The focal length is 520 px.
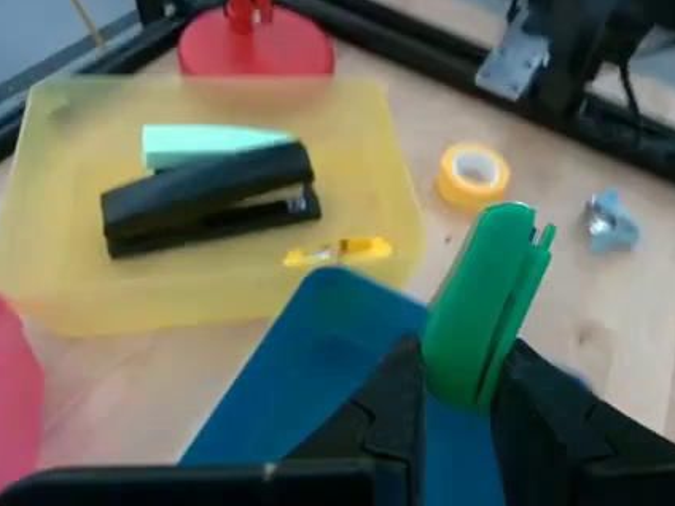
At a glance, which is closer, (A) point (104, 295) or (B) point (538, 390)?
(B) point (538, 390)

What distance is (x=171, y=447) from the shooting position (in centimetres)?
31.7

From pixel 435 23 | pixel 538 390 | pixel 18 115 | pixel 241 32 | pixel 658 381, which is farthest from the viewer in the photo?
pixel 435 23

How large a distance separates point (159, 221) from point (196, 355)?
0.096 m

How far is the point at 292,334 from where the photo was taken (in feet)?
1.047

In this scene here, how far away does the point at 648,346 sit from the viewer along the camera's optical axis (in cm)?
37.3

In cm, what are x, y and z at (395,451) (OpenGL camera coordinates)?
(0.7, -2.4, -6.0)

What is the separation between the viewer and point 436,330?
9.3 centimetres

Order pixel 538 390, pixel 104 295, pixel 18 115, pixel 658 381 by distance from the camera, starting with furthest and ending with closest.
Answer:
pixel 18 115 > pixel 658 381 > pixel 104 295 > pixel 538 390

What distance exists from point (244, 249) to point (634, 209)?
1.184ft

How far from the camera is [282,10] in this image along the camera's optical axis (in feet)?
1.822

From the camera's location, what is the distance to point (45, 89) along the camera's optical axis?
1.295 ft

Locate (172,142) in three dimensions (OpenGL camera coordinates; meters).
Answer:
(-0.116, 0.079, -0.387)

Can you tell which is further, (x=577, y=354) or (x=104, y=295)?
(x=577, y=354)

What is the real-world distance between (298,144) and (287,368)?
0.537 ft

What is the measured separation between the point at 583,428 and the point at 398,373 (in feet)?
0.102

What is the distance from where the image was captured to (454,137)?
50.3 cm

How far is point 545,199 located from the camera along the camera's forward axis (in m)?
0.461

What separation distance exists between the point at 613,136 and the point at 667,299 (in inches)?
7.30

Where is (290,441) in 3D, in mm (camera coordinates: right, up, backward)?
(-28, -116, -321)

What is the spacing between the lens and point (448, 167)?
17.26 inches

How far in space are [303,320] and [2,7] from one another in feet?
6.895
